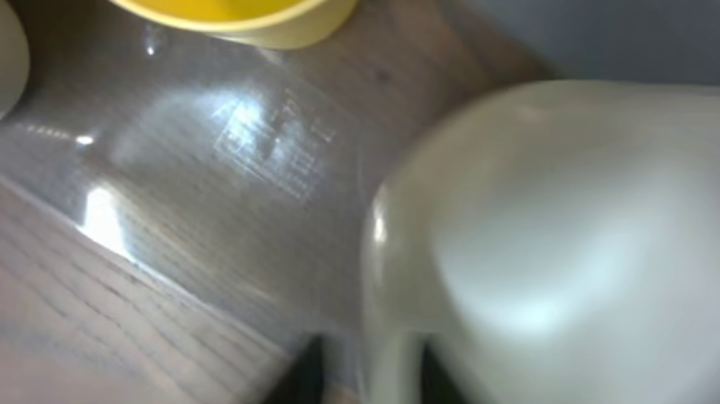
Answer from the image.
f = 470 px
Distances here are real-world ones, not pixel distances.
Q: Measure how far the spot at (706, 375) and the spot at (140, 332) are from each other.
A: About 24.0cm.
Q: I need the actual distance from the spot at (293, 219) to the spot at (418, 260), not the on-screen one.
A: About 5.2cm.
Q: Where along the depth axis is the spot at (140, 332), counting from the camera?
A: About 19.6cm.
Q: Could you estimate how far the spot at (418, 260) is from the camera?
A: About 17.9cm.
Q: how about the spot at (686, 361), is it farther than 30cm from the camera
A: Nope.
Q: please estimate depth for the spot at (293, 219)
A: About 18.8cm.
